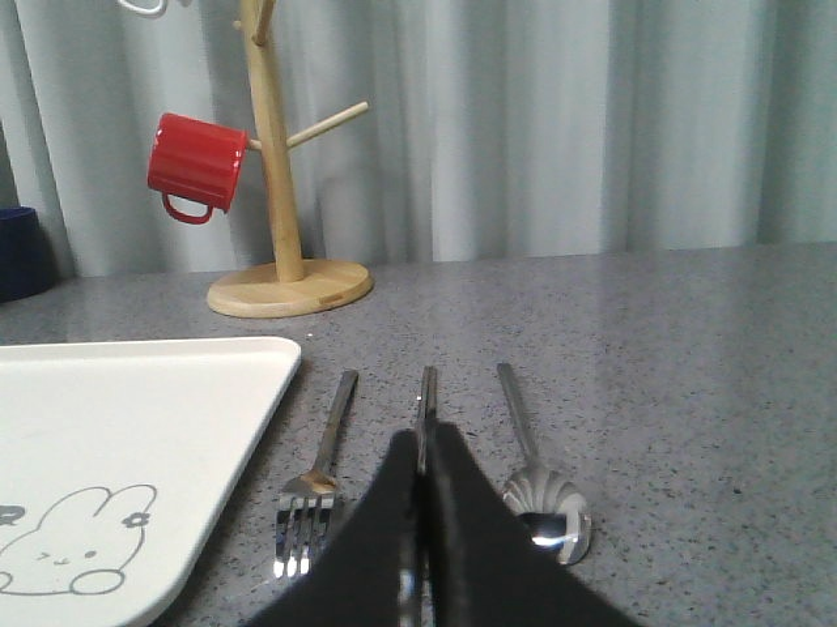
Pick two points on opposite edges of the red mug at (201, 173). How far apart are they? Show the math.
True size ~ 6.7 cm
Edge pixels: (150, 161), (236, 182)
Apparent size = sqrt((236 - 150)**2 + (182 - 161)**2) = 89 px
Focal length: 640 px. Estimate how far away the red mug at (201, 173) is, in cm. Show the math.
Depth = focal length * true size / apparent size = 640 * 6.7 / 89 = 48.2 cm
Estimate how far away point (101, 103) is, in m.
0.657
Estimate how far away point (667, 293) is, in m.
0.541
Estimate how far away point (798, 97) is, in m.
0.630
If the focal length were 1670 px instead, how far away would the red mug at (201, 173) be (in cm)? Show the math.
Depth = focal length * true size / apparent size = 1670 * 6.7 / 89 = 125.7 cm
